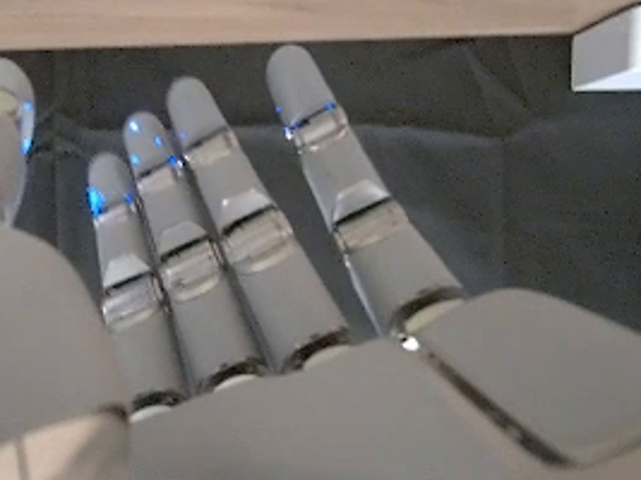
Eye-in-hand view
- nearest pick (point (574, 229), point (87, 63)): point (87, 63)
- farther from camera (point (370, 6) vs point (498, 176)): point (498, 176)
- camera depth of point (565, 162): 55 centimeters
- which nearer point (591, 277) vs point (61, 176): point (61, 176)
